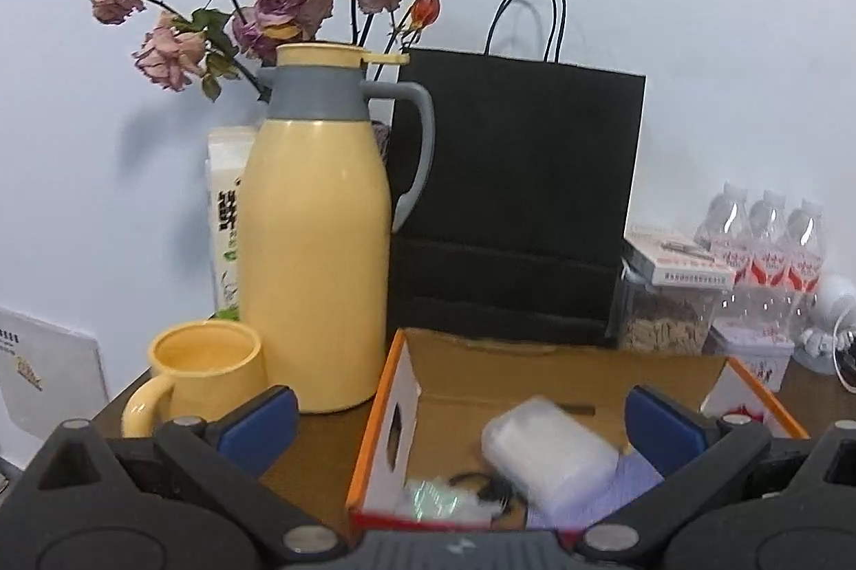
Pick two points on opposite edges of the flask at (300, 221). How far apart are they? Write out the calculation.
Physical size ~ 13.3 cm
Opposite edges: (238, 207), (389, 243)
Apparent size = sqrt((389 - 238)**2 + (243 - 207)**2) = 155 px
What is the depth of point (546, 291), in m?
0.544
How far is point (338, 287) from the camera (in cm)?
41.4
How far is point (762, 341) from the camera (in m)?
0.529
